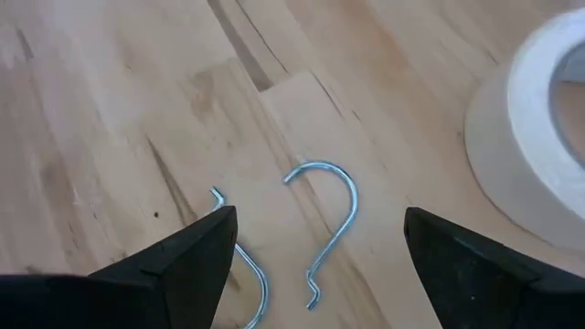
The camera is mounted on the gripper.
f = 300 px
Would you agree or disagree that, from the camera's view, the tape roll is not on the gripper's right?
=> Disagree
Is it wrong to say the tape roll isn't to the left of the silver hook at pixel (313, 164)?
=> No
